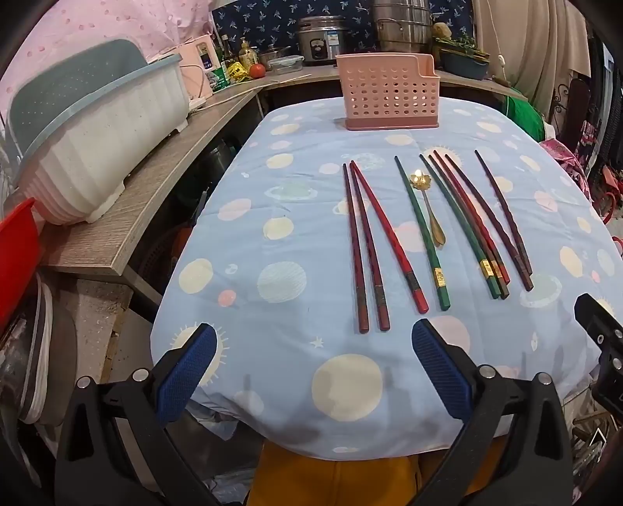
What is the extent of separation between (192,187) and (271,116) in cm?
31.8

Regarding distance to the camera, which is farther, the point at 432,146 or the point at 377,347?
the point at 432,146

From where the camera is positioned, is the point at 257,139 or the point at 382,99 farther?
the point at 257,139

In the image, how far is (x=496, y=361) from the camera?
0.135 m

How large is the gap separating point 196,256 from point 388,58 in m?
0.415

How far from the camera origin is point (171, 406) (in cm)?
6.2

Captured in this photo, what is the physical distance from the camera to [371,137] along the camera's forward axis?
0.370 metres

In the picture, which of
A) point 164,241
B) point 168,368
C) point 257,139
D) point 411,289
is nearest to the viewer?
point 168,368

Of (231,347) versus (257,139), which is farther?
(257,139)

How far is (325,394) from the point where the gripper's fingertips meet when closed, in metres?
0.074

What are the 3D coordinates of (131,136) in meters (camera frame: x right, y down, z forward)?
(-0.295, -0.190, 0.273)

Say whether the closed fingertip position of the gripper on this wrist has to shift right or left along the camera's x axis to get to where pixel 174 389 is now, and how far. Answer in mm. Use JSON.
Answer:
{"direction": "left", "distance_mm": 51}

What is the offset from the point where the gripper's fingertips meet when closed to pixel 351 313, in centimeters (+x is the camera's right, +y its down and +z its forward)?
(3.3, 1.5, 6.1)

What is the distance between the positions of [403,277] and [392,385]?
95mm

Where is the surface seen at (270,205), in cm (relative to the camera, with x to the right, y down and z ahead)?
(-5.3, -5.9, 29.7)

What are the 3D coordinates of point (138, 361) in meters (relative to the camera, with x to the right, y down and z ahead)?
(-0.257, 0.161, 0.257)

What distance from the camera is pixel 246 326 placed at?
0.199m

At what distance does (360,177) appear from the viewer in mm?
300

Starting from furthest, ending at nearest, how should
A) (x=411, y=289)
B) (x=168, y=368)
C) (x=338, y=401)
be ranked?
(x=411, y=289), (x=338, y=401), (x=168, y=368)

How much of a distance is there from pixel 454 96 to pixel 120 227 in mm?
1142

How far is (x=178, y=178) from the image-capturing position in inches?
11.78

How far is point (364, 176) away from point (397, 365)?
236mm

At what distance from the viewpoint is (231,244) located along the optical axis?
26.6cm

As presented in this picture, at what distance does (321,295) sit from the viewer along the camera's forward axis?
207 mm

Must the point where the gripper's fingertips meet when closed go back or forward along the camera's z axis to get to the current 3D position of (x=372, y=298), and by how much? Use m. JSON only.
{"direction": "forward", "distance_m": 0.066}

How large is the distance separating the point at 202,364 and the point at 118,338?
0.264m

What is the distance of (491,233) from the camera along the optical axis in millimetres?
210
